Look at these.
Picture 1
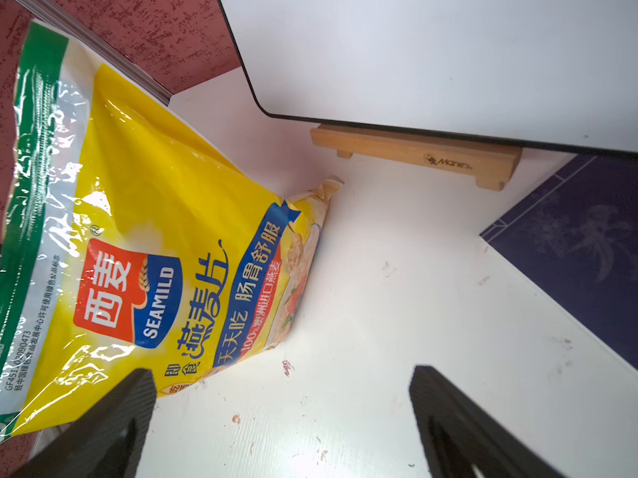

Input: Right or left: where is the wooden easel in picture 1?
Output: right
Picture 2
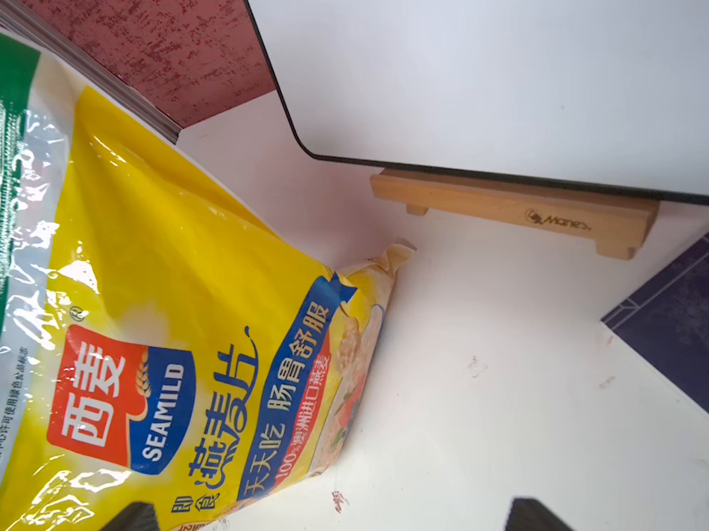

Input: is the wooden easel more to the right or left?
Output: right
